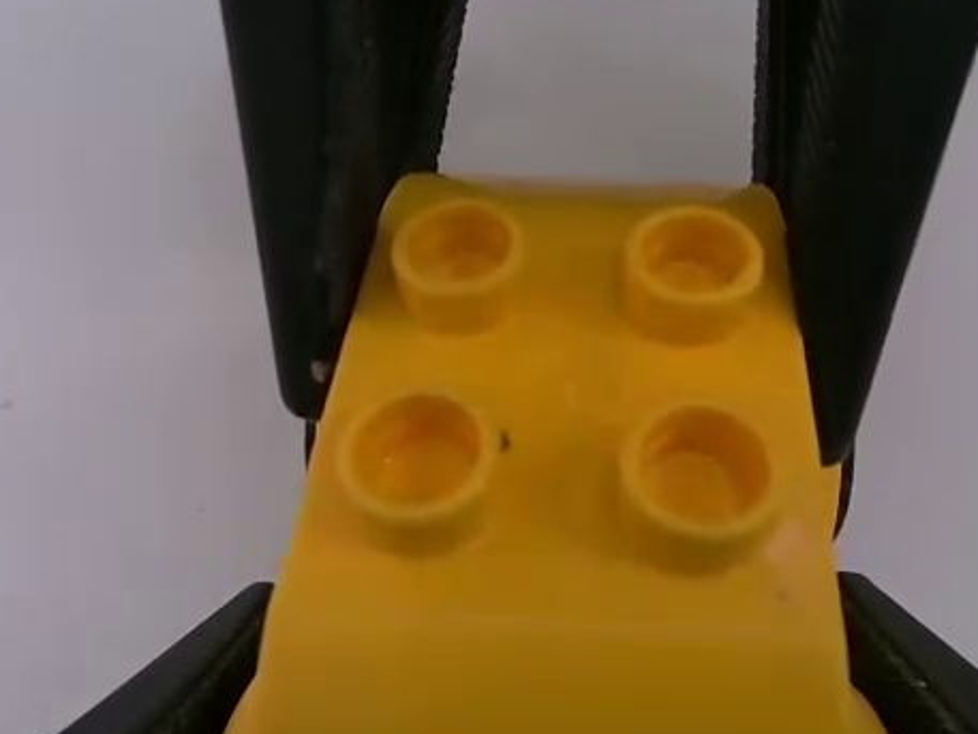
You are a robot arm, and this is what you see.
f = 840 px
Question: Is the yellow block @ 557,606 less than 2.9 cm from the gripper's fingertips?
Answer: no

